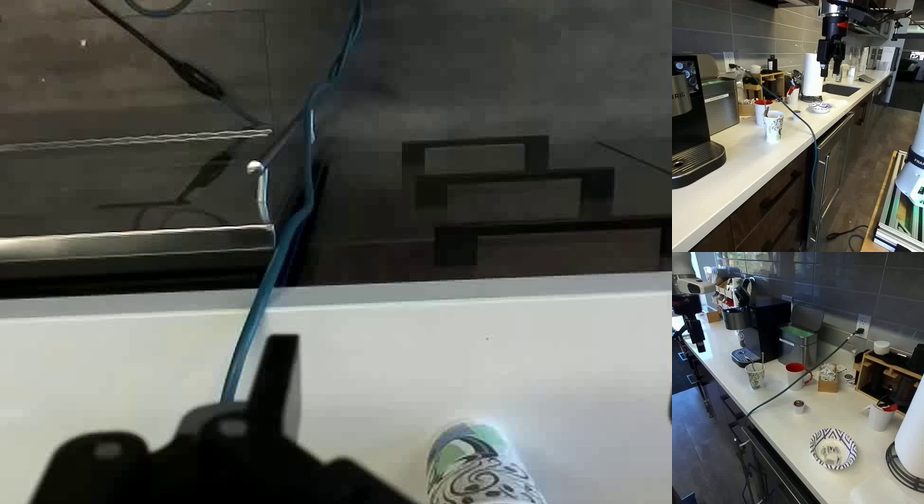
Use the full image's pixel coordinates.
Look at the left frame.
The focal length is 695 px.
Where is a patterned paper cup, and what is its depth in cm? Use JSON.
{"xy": [482, 477], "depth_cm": 40.2}
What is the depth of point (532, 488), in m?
0.412
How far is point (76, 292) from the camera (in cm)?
51.4
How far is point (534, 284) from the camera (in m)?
0.471
